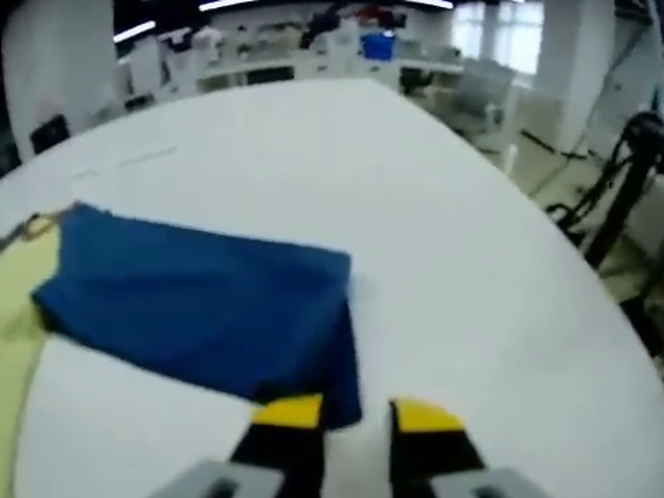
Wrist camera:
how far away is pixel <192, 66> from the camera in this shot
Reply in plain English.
The range from the camera to pixel <192, 66> is 1.86 m.
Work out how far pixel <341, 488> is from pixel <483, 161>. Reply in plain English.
Measured in 3D, the distance from pixel <341, 488> to pixel <483, 161> is 0.37 m.
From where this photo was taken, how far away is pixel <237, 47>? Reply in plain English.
As far as I can tell, pixel <237, 47> is 4.15 m from the camera.
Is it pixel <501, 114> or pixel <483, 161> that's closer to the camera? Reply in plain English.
Of pixel <501, 114> and pixel <483, 161>, the one in front from the camera's view is pixel <483, 161>.
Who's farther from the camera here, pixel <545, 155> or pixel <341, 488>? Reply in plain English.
Of pixel <545, 155> and pixel <341, 488>, the one farther from the camera is pixel <545, 155>.
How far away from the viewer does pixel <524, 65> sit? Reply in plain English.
In this image, the depth of pixel <524, 65> is roughly 3.41 m.
